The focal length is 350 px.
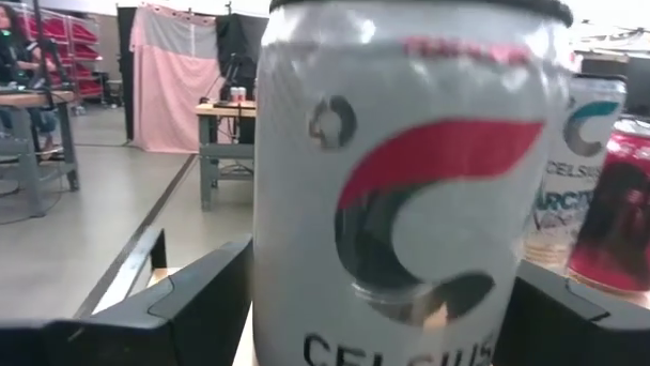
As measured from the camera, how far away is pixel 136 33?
3872mm

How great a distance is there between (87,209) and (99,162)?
1352mm

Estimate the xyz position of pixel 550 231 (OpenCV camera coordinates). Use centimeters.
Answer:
(14.4, 3.1, 22.0)

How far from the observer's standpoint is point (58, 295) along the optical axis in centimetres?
165.4

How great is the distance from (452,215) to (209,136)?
9.355 feet

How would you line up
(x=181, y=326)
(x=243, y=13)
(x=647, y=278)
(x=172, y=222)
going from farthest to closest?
(x=243, y=13)
(x=172, y=222)
(x=647, y=278)
(x=181, y=326)

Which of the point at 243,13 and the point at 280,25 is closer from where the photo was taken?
the point at 280,25

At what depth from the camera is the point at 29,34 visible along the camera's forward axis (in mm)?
3154

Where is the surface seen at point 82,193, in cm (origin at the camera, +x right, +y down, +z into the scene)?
(-205.1, 8.7, 290.0)

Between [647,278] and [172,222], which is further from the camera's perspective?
[172,222]

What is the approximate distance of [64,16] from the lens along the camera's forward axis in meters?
4.827

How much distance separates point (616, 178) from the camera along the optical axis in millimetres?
251

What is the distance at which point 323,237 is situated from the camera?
0.063 m

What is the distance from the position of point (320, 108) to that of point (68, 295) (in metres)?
2.107

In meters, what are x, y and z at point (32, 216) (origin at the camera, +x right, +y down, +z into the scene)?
(-2.073, 0.239, 2.419)

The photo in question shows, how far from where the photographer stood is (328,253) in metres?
0.063

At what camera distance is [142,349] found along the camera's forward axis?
0.050 meters

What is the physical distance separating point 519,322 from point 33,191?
10.708ft

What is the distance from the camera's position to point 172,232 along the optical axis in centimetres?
237.8

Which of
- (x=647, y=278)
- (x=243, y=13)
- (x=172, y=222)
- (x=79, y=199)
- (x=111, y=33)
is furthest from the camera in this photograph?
(x=111, y=33)

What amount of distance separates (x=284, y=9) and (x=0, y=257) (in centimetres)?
265.2

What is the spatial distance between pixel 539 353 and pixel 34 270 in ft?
7.969

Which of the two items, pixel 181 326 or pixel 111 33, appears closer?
pixel 181 326
